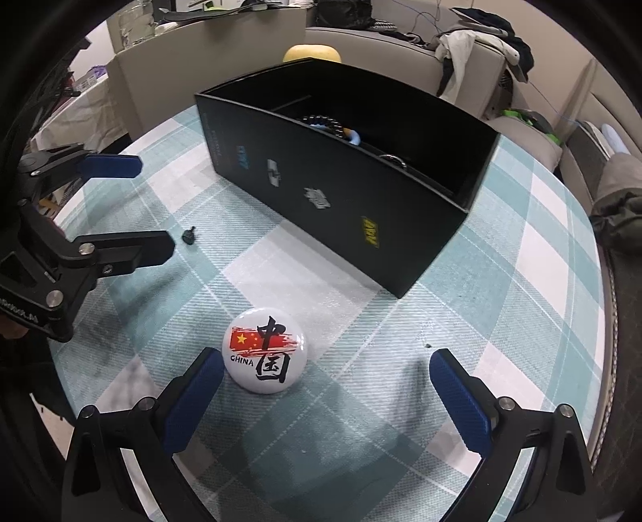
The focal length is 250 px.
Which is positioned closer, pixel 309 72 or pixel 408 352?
pixel 408 352

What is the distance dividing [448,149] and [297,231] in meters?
0.13

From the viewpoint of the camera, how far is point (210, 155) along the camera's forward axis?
0.511 ft

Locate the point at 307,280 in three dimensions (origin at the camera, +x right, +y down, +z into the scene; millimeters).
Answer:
(-11, 1, 135)

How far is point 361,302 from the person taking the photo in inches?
5.17

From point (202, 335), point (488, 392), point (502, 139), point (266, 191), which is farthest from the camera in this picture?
point (502, 139)

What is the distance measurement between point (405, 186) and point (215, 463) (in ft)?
0.48

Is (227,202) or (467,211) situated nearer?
(467,211)

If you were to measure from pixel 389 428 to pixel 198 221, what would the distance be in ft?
0.56

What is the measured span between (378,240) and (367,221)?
0.036ft

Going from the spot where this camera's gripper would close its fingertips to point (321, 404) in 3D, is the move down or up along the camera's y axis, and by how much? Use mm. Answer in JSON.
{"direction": "down", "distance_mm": 23}

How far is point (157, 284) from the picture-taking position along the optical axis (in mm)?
125

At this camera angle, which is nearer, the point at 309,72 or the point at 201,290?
the point at 201,290

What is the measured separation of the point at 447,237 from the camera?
0.273 ft

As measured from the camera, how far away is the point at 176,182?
0.17 metres

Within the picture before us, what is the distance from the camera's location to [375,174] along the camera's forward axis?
8.5 centimetres

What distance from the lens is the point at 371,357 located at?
0.12m

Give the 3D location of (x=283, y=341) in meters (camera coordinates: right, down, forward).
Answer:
(-0.021, 0.030, 0.112)

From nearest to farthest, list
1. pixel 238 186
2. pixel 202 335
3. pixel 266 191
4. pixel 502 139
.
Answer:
1. pixel 202 335
2. pixel 266 191
3. pixel 238 186
4. pixel 502 139

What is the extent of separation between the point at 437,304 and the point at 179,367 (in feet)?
0.48

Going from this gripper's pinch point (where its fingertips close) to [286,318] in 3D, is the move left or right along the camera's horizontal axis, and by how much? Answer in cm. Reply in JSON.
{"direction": "left", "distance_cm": 2.2}

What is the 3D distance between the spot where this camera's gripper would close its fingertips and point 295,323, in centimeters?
2.6

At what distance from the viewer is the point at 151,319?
11.5 cm

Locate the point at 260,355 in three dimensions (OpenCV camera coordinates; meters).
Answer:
(-0.031, 0.036, 0.108)

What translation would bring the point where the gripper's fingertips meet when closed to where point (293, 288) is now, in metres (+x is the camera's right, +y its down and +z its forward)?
(-0.020, -0.031, 0.003)

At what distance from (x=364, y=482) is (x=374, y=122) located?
245 millimetres

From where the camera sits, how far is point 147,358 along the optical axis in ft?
0.34
